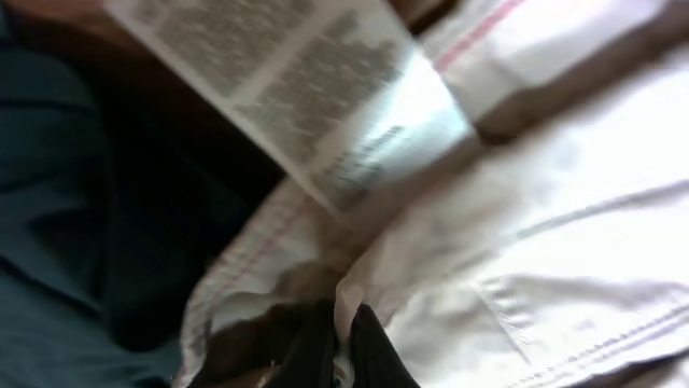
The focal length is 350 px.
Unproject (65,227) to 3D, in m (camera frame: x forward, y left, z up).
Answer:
(0.106, 0.086, -0.010)

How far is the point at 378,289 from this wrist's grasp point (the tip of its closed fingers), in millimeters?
22

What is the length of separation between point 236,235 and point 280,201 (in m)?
0.02

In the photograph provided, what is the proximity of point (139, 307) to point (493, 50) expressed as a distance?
0.14 meters

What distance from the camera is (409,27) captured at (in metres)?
0.09

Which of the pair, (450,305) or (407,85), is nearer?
(407,85)

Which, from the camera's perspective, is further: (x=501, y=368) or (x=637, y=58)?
(x=501, y=368)

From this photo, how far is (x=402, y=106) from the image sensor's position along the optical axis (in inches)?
3.78

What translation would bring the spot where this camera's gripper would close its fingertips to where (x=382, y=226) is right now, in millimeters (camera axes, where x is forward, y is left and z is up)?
(21, -13, 23)

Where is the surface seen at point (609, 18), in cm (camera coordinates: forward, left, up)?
(8.5, -6.5, 4.3)

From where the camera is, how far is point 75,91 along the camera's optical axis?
0.09 metres

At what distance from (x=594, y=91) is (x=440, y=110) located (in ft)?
0.14

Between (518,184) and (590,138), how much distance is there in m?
0.02

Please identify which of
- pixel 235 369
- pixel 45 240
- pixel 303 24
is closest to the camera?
pixel 303 24

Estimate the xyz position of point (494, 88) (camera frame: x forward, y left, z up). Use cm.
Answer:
(9.7, -4.1, 2.9)

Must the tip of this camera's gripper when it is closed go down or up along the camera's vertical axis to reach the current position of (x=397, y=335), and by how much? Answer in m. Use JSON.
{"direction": "down", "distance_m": 0.020}

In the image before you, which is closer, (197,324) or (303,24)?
(303,24)

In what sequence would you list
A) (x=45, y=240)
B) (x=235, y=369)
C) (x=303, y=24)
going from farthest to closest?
(x=235, y=369) > (x=45, y=240) > (x=303, y=24)

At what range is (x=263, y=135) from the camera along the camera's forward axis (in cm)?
9.9

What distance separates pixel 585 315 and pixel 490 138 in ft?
0.30

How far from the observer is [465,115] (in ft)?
0.33

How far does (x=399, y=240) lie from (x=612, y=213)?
0.07 meters

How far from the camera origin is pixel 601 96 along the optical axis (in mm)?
95

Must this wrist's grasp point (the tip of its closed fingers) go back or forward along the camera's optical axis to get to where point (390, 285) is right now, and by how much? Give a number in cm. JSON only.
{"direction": "forward", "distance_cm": 2.1}

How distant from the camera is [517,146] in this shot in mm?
103

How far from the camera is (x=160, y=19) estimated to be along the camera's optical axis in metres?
0.08

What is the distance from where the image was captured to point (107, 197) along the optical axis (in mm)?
105
